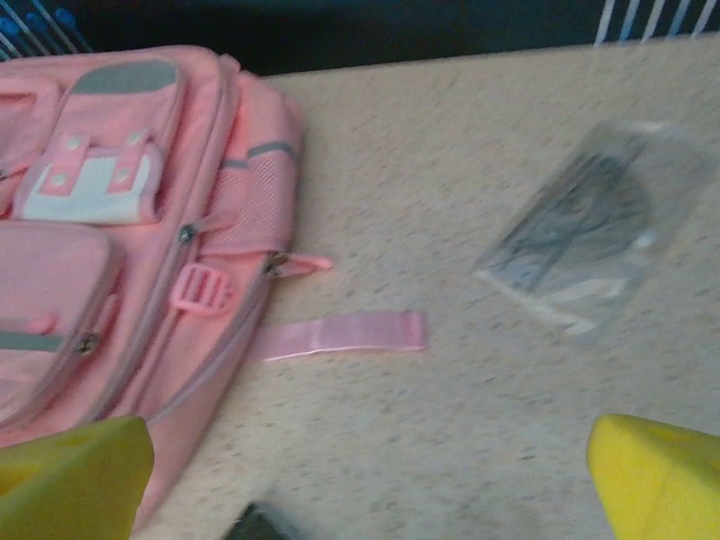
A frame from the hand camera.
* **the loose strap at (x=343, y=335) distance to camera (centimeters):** 29
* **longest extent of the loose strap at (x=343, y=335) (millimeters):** 113
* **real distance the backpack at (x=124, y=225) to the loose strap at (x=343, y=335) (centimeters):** 18
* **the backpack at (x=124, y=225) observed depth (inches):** 12
